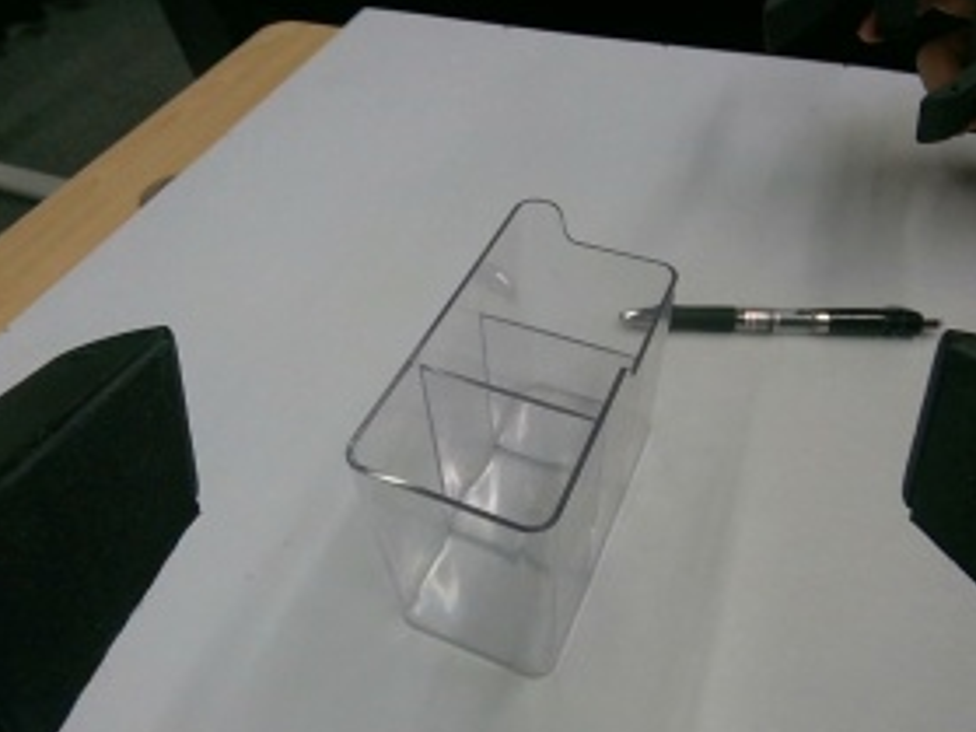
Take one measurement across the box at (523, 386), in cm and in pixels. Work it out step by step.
Real span ≈ 15.2 cm
Opposite edges: (420, 629), (584, 246)
Apparent span = √((584 - 420)² + (629 - 246)²) = 417 px
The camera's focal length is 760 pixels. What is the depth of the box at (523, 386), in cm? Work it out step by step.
Distance from the camera = focal length · real span / apparent span = 760 · 15.2 / 417 = 27.7 cm
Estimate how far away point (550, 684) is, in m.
0.266
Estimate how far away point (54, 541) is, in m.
0.065
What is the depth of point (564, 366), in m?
0.286
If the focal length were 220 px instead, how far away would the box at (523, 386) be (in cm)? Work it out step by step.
Distance from the camera = focal length · real span / apparent span = 220 · 15.2 / 417 = 8.0 cm
